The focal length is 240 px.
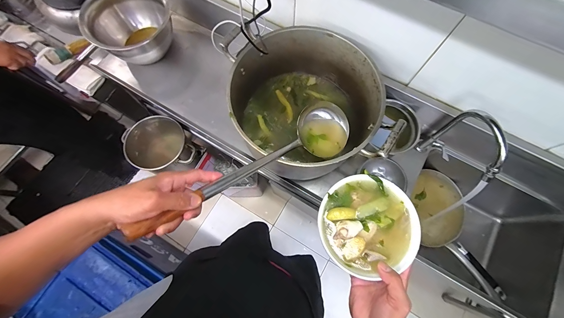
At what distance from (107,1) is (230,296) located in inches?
42.14

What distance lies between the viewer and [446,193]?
0.940m

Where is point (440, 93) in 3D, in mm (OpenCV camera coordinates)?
(459, -189, 687)

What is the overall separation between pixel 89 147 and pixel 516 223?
8.005 ft

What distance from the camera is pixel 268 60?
70.3 cm

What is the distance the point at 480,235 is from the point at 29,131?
1954mm

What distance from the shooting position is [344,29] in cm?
73.5

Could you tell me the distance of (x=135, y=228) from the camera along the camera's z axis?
0.312m

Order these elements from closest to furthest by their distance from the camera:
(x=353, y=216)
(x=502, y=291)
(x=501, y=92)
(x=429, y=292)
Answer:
(x=353, y=216) < (x=501, y=92) < (x=502, y=291) < (x=429, y=292)

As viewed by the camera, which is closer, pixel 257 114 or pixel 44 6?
pixel 257 114

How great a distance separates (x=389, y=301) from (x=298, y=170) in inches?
16.37

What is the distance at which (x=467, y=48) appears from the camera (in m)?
0.597

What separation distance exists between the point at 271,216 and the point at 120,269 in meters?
0.868

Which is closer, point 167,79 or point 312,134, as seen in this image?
point 312,134

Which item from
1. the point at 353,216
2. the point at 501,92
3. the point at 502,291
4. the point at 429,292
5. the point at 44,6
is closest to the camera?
the point at 353,216

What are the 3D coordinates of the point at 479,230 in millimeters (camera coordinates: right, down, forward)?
(828, 298, 993)

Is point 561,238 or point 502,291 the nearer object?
point 561,238

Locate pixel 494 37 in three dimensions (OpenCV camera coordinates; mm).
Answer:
(496, -282, 553)

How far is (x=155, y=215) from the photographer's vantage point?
1.076ft

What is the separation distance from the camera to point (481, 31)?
1.845ft

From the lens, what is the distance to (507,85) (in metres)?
0.579

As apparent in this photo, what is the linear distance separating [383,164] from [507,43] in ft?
1.361

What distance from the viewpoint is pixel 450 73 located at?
0.647m
